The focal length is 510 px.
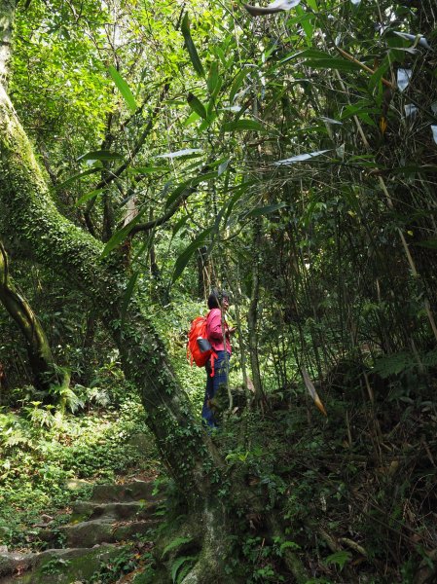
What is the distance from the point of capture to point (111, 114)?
1000 cm

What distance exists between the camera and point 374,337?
3.08 metres

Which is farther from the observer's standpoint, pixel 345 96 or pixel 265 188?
pixel 345 96

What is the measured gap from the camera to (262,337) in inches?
149

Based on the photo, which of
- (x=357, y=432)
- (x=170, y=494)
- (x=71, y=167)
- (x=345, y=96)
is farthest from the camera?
(x=71, y=167)

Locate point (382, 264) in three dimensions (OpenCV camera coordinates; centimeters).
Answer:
(83, -14, 256)

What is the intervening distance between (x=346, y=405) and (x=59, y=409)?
238 inches

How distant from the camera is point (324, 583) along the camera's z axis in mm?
2398

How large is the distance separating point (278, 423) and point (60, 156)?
30.6ft

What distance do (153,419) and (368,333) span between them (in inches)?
62.0

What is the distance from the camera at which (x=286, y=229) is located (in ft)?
10.6

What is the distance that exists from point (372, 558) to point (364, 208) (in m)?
1.63

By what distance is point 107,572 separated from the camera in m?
3.75

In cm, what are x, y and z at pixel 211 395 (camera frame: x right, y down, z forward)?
(-7, 112, 546)

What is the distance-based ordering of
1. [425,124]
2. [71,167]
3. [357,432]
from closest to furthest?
[425,124], [357,432], [71,167]

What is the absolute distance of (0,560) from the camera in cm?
419

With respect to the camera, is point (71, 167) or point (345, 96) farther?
point (71, 167)

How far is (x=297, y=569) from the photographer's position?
8.53 ft

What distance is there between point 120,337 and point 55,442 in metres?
4.35

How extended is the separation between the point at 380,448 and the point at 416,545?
46 cm

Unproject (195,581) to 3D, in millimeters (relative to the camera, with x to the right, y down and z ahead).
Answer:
(-134, 1666, 2916)

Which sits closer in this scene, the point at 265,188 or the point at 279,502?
the point at 265,188

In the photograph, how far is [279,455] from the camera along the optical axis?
10.3 ft
